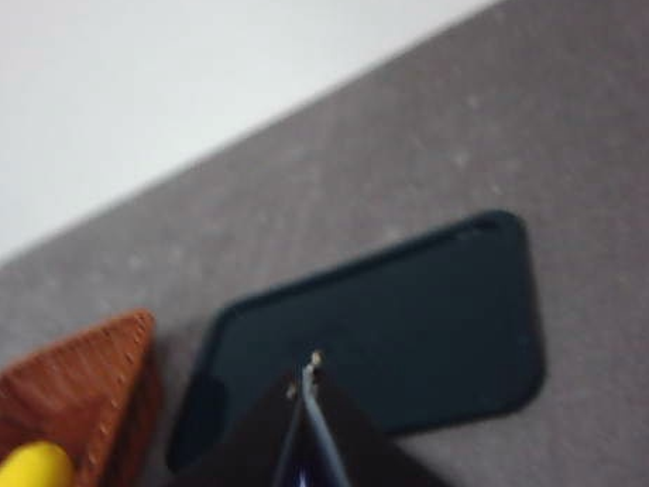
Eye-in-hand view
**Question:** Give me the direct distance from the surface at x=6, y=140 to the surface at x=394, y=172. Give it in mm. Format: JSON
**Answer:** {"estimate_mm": 620}

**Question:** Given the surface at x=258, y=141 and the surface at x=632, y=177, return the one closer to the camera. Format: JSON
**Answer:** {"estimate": "surface at x=632, y=177"}

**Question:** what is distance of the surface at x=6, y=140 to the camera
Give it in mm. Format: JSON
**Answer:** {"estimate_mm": 903}

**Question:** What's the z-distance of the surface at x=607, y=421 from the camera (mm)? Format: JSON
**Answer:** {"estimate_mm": 309}

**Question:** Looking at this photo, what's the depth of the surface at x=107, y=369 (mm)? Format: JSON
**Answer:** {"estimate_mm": 528}

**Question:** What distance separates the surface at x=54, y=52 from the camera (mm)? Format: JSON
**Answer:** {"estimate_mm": 813}

